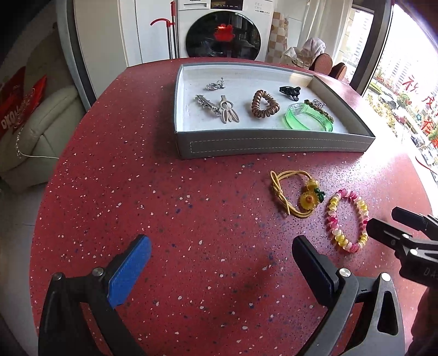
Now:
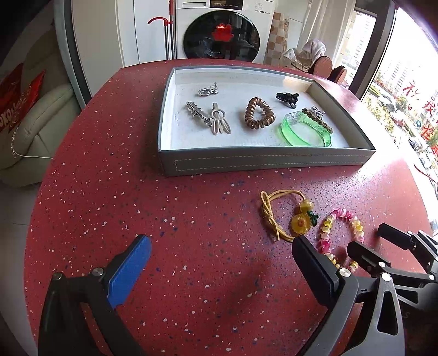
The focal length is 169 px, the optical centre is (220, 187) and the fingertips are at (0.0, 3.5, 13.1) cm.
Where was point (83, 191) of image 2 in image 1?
[96, 176]
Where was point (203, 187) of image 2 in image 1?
[216, 168]
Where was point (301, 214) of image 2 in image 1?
[308, 192]
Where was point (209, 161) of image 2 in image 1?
[222, 143]
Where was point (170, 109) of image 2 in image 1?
[181, 100]
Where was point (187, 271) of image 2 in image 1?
[203, 246]
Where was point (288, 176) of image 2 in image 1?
[294, 159]
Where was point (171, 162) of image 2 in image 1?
[187, 144]
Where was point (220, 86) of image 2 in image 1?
[226, 81]
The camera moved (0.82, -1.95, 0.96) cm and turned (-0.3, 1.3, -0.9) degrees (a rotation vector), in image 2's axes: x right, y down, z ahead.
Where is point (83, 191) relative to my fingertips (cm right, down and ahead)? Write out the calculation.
Same point in image 1: (96, 176)
Lens distortion: too large to triangulate
Depth by eye ≈ 14.3 cm
Right of the camera ≈ -15.4 cm
Down from the camera ≈ 0.4 cm
Offset = (right, down, depth) - fingertips = (-15.4, 0.4, 14.3) - (0.0, 3.5, 13.1) = (-15.4, -3.1, 1.2) cm
Would closing now pinch that exact spot? no
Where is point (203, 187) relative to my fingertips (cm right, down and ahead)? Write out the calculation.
Same point in image 1: (216, 168)
Lens distortion: small
With the camera's turn undone = (216, 168) rotated by (0.3, -1.3, 0.9) degrees = (212, 167)
Parallax in y = 167 - 187 = -20 px
Pixels from centre = 167 - 187 = -20 px
Depth = (focal length * move down - pixels from centre * move ahead) / parallax = (169 * (-1.95) - (-20) * 0.96) / (-20) = (-329.55 - (-19.2)) / (-20) = -310.35 / (-20) = 15.5 cm
Right of the camera = (x - centre x) * depth / focal length = (203 - 220) * 15.5 / 169 = -1.6 cm
Down from the camera = (y - centre y) * depth / focal length = (187 - 187) * 15.5 / 169 = 0.0 cm
Offset = (right, down, depth) - fingertips = (-1.6, 0.0, 15.5) - (0.0, 3.5, 13.1) = (-1.6, -3.5, 2.4) cm
Would closing now pinch that exact spot? no
